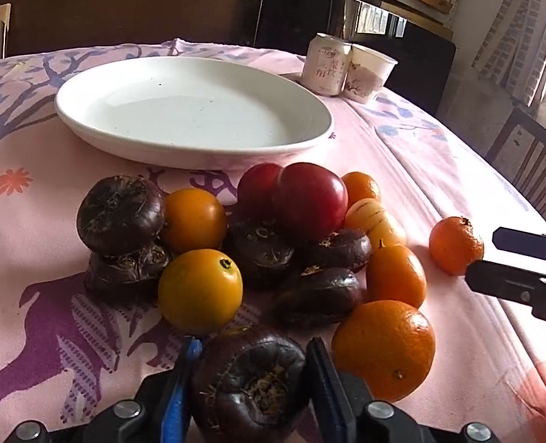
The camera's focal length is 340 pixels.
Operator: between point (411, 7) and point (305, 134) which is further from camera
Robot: point (411, 7)
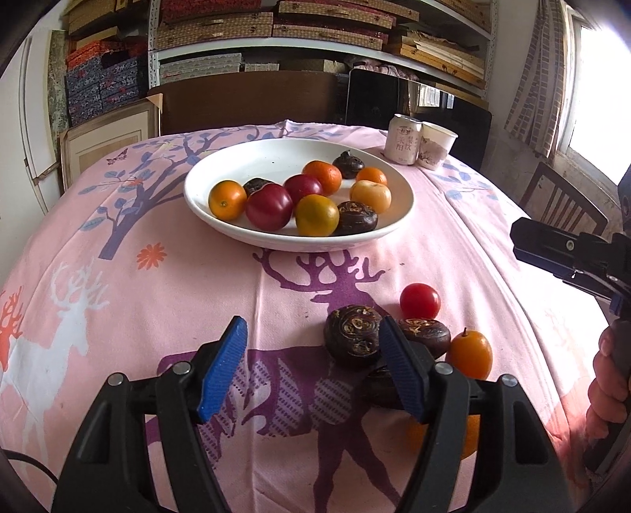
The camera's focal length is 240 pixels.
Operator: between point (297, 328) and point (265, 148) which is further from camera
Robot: point (265, 148)
